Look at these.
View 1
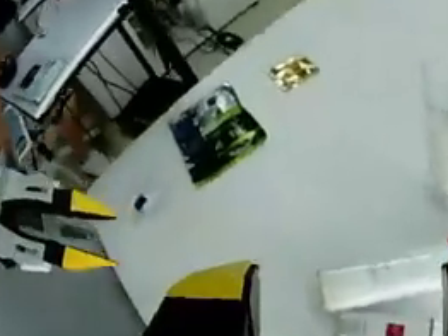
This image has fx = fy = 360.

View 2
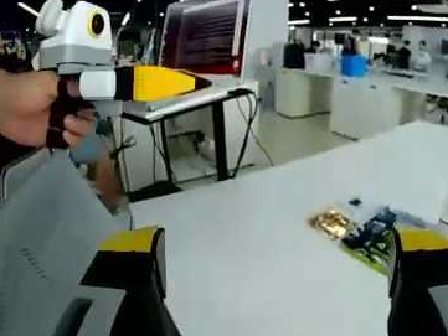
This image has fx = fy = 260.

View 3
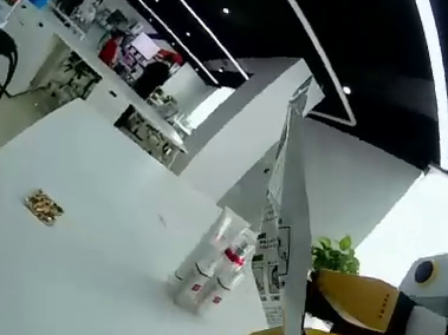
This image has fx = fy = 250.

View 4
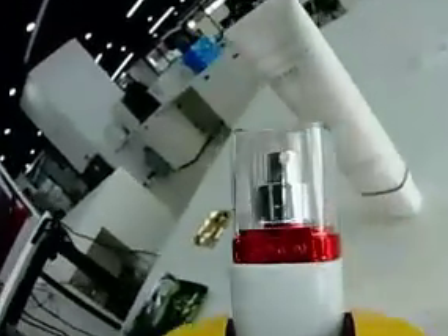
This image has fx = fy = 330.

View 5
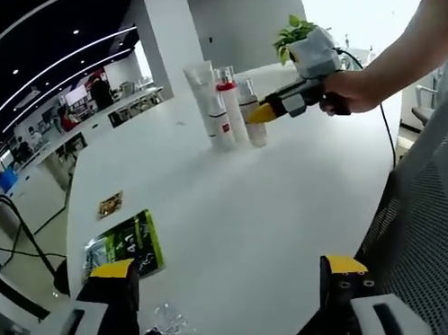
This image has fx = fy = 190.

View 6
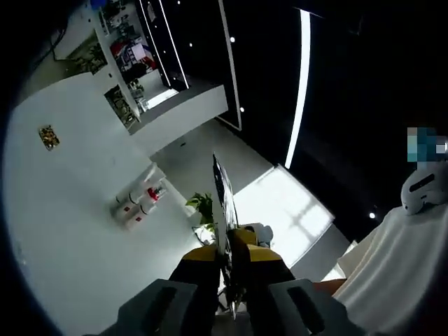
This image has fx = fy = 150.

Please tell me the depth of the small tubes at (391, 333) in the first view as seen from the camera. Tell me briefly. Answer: It's roughly 0.253 metres from the lens.
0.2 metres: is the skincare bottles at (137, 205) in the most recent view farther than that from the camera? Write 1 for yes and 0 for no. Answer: 1
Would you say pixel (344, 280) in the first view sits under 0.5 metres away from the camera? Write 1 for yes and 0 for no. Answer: 1
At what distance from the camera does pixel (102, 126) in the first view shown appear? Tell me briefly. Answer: Roughly 2.067 metres from the viewpoint.
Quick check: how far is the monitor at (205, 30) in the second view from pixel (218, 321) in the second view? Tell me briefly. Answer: approx 0.617 metres
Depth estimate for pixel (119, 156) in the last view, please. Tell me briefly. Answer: Maybe 0.532 metres.
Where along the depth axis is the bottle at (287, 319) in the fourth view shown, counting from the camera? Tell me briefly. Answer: It's about 0.094 metres away.
